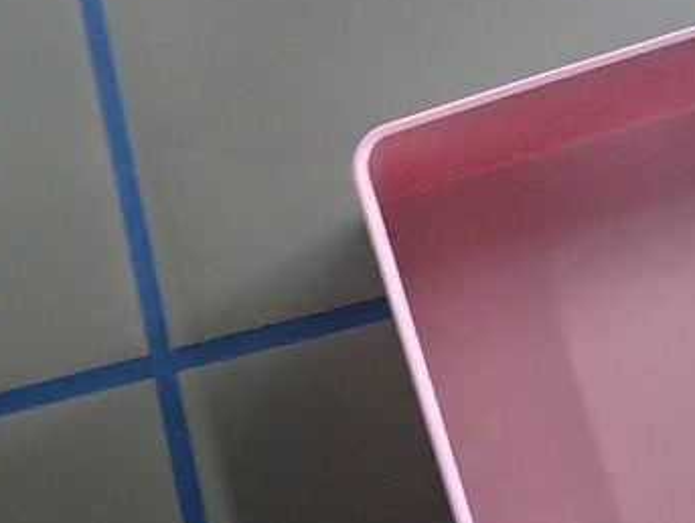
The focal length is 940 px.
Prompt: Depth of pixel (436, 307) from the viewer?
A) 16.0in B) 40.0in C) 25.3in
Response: A

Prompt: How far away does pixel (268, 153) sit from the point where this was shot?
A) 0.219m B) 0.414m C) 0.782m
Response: B

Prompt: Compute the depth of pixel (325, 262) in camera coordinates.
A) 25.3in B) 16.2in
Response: B

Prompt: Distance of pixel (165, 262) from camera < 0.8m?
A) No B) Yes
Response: B

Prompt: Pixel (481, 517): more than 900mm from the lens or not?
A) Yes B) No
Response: B

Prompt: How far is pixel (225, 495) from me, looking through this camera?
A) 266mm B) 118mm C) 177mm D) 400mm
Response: D

